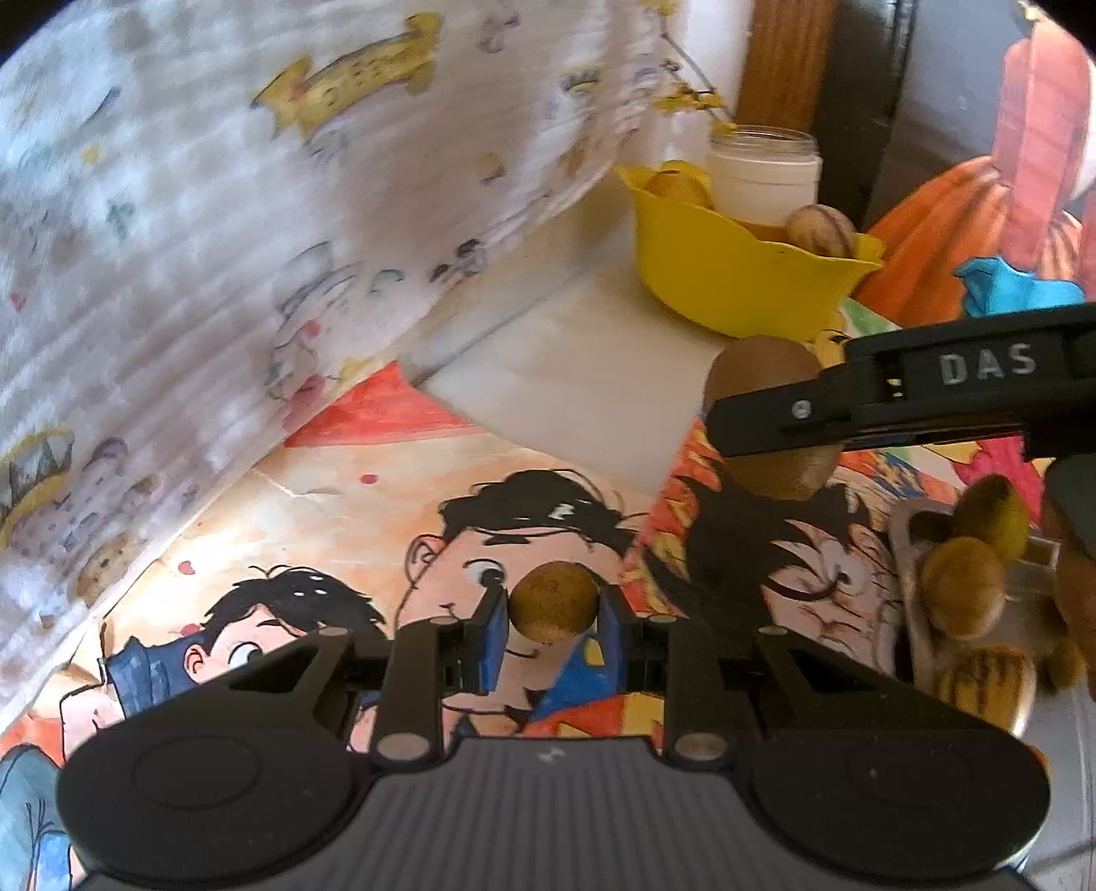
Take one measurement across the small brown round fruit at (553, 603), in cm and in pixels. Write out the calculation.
Physical size ≈ 2.3 cm
Endpoints: (542, 565), (564, 639)
Size in pixels = √((564 − 542)² + (639 − 565)²) = 77 px
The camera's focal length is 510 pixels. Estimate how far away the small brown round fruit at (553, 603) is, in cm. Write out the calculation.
Depth = focal length × physical size / size in pixels = 510 × 2.3 / 77 = 15.2 cm
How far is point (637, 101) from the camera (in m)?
0.28
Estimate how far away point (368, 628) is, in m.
0.17
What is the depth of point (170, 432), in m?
0.11
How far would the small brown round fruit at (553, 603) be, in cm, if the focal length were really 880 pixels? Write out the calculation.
Depth = focal length × physical size / size in pixels = 880 × 2.3 / 77 = 26.3 cm
